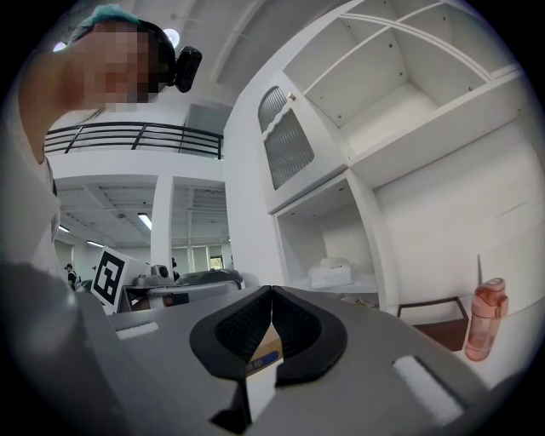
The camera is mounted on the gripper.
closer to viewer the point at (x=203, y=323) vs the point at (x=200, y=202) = point at (x=203, y=323)
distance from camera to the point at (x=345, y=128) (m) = 0.45
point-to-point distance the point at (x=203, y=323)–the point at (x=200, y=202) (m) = 2.89
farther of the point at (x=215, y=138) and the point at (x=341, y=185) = point at (x=215, y=138)
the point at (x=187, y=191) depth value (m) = 1.95
